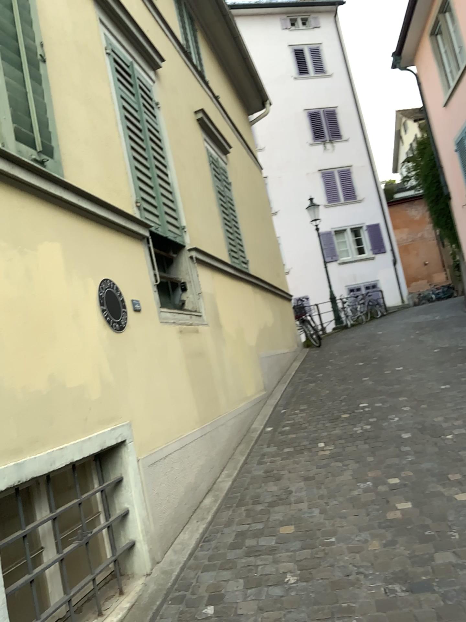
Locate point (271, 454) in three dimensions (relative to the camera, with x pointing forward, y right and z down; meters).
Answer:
(4.55, 0.33, 1.27)

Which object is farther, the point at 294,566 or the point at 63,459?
the point at 294,566

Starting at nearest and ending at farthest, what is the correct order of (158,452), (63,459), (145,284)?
1. (63,459)
2. (158,452)
3. (145,284)

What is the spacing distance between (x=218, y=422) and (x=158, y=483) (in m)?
1.43

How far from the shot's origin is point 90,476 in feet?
9.47

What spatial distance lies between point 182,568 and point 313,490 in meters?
1.09

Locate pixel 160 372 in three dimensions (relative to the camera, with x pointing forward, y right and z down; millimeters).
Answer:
(3684, -523, 443)

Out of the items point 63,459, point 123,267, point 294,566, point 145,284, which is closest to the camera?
point 63,459

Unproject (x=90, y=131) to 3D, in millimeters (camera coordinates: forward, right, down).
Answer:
(3562, -988, -1220)

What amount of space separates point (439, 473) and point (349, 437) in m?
1.16

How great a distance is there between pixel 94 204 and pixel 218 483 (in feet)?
7.56

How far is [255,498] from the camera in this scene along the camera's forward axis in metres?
3.67

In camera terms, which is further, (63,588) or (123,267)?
(123,267)

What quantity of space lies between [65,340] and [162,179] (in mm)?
2719

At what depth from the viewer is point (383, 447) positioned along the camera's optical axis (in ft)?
13.6

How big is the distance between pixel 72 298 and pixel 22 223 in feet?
1.59

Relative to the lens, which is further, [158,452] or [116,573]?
[158,452]

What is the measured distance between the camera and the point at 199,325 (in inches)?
184

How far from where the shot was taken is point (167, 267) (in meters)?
4.69

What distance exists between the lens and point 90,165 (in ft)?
11.2

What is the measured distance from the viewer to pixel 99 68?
13.0ft

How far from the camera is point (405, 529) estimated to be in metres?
2.83

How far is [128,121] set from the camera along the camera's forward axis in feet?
14.3
